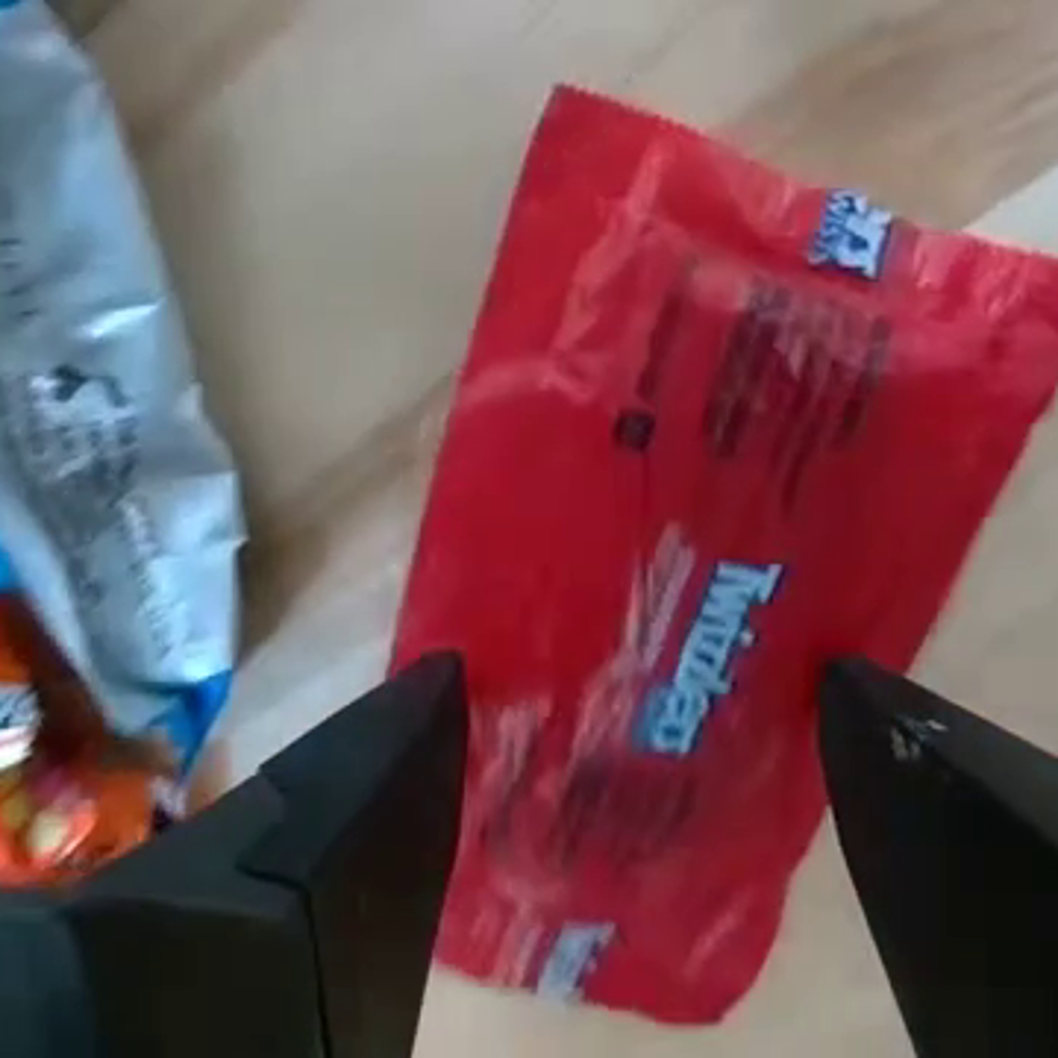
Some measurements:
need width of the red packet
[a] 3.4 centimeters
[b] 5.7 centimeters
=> b
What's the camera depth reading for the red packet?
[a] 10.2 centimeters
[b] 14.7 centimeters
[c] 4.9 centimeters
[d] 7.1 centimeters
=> a
